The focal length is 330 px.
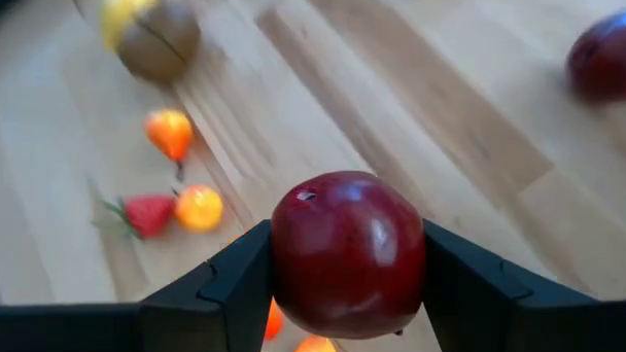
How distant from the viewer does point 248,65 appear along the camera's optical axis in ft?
0.885

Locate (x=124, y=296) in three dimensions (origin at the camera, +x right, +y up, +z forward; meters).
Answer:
(-0.145, -0.093, 0.255)

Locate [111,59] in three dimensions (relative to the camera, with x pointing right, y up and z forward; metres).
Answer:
(-0.189, 0.110, 0.311)

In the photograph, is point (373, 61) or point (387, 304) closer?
point (387, 304)

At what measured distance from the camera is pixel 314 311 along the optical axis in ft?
0.274

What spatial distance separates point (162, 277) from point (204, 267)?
0.684 ft

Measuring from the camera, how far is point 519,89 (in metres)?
0.213

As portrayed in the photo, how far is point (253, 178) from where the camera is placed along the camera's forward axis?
248 millimetres

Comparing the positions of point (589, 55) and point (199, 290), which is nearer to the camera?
point (199, 290)

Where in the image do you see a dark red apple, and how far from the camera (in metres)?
(348,252), 0.080 metres

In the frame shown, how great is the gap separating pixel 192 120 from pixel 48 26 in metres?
0.219

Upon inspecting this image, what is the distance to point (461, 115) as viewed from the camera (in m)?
0.219

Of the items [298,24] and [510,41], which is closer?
[510,41]

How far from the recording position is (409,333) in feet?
0.659

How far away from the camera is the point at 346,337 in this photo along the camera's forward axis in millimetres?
87

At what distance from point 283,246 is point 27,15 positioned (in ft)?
1.460

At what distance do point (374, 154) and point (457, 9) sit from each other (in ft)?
0.398

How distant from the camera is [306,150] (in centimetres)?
24.2
